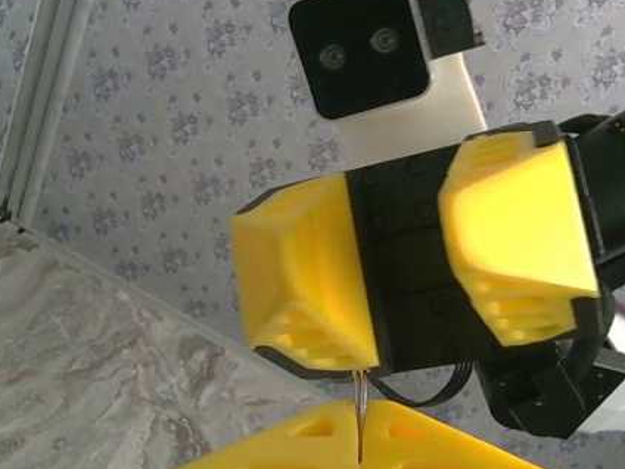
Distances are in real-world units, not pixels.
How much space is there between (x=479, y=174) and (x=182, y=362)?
2.288ft

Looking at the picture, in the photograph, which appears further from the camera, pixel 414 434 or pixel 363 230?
pixel 363 230

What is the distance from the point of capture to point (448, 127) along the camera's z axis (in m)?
0.20

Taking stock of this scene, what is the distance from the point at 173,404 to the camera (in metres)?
0.70

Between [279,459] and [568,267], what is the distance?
0.241ft

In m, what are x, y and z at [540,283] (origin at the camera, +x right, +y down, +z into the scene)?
(0.045, 0.010, 0.113)

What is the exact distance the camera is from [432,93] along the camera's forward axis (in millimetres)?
193

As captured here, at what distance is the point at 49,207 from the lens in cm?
87.3

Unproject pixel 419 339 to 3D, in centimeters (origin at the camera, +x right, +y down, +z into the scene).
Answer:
(3.4, 3.3, 18.2)

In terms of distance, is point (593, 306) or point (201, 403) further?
point (201, 403)

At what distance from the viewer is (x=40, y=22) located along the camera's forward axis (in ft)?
2.33

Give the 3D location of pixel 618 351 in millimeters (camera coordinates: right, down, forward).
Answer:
(161, 62, 296)

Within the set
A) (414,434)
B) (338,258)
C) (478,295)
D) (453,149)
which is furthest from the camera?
(453,149)

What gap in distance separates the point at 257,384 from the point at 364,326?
655 millimetres

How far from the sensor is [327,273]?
5.36 inches

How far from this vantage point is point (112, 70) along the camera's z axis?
751 millimetres

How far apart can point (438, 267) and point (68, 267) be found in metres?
0.72

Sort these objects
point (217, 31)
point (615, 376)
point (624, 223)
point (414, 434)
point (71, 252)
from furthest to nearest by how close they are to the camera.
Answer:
1. point (71, 252)
2. point (217, 31)
3. point (615, 376)
4. point (624, 223)
5. point (414, 434)

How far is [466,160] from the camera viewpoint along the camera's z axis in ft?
0.44

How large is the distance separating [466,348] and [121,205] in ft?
2.43

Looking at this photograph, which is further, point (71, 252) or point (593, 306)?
point (71, 252)

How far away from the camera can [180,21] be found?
701 mm

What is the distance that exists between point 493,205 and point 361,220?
0.252 feet
